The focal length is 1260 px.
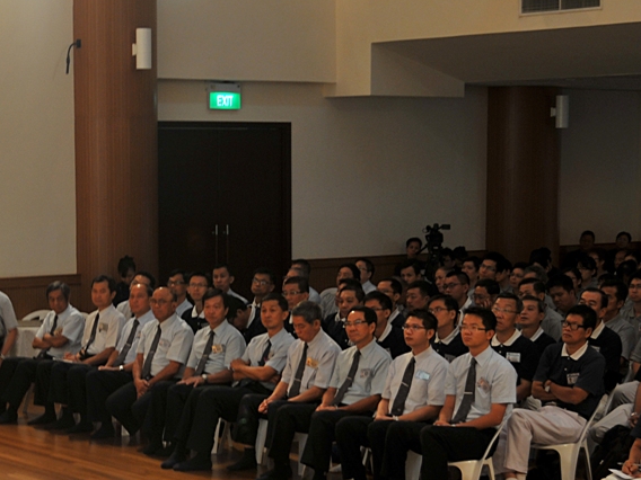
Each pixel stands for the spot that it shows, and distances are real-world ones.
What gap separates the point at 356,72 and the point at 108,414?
5.30 metres

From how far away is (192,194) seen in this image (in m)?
11.8

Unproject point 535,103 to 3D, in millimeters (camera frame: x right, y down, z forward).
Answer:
(2335, -1491, 13894)

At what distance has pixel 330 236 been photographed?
12.6m

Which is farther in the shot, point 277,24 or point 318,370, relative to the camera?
point 277,24

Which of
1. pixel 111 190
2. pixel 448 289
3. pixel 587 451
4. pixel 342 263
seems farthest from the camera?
pixel 342 263

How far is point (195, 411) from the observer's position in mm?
6955

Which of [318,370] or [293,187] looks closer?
[318,370]

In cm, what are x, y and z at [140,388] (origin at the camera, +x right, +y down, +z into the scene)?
(-107, 89, 749)

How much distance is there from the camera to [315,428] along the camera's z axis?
6.27 m

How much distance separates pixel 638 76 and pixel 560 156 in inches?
69.4

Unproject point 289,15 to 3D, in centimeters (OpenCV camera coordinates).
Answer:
(-29, -208, 1173)

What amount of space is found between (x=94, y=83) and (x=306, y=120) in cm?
252

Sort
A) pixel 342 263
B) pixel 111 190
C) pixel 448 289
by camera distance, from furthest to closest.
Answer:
pixel 342 263 > pixel 111 190 > pixel 448 289

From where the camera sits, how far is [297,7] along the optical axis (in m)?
11.8

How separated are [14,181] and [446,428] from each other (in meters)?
5.68

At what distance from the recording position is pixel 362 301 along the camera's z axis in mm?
7332

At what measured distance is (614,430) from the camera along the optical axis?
6.45 metres

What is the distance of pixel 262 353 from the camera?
282 inches

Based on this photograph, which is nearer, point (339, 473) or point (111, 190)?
point (339, 473)

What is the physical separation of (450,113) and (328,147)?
1.72 meters

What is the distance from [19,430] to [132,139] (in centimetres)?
332

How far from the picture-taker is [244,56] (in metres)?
11.6
